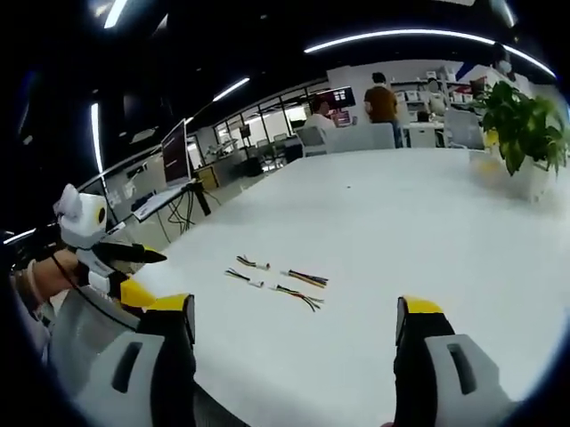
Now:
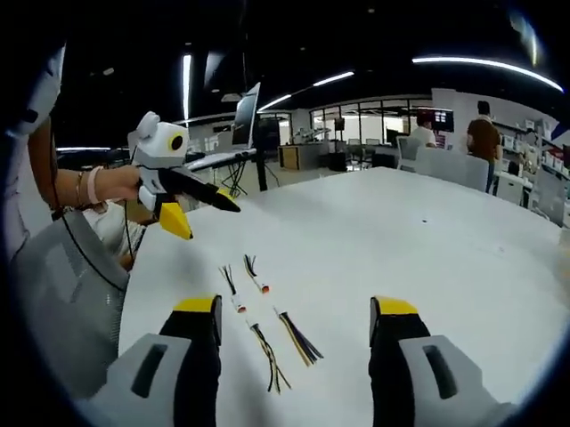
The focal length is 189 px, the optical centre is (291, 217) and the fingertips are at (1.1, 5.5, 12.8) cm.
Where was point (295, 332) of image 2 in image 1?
[305, 276]
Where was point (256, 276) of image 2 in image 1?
[255, 263]
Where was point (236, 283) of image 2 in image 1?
[244, 274]
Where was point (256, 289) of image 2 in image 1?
[260, 270]
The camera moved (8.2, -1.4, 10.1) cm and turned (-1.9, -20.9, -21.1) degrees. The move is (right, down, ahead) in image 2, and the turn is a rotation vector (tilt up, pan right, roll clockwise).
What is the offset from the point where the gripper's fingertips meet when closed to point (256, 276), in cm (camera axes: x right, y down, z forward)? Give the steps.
Same point in image 1: (255, 263)
Lens distortion: small
Without the rotation = (255, 263) rotated by (1.9, 20.9, 21.1) degrees = (310, 253)
Parallax in x = 310 - 256 = 54 px
Pixels from centre = 310 - 291 = 19 px
Depth = (focal length * move right - pixels from centre * move ahead) / parallax = (189 * 8.2 - 19 * 10.1) / 54 = (1549.8 - 191.9) / 54 = 1357.9 / 54 = 25.1 cm
Right of the camera ~ -4.8 cm
Down from the camera ~ 8.3 cm
Offset = (right, down, depth) - fingertips = (-4.8, 8.3, 25.1) - (1.1, 5.5, 12.8) = (-5.9, 2.8, 12.3) cm
Between the fingers? no
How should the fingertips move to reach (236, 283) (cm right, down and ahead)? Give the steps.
Same point in image 1: (244, 274)
Lens distortion: small
Without the rotation = (244, 274) rotated by (1.9, 20.9, 21.1) degrees = (297, 258)
Parallax in x = 297 - 236 = 61 px
Pixels from centre = 297 - 291 = 6 px
Depth = (focal length * move right - pixels from centre * move ahead) / parallax = (189 * 8.2 - 6 * 10.1) / 61 = (1549.8 - 60.6) / 61 = 1489.2 / 61 = 24.4 cm
Right of the camera ~ -7.7 cm
Down from the camera ~ 9.2 cm
Offset = (right, down, depth) - fingertips = (-7.7, 9.2, 24.4) - (1.1, 5.5, 12.8) = (-8.8, 3.7, 11.6) cm
Between the fingers? no
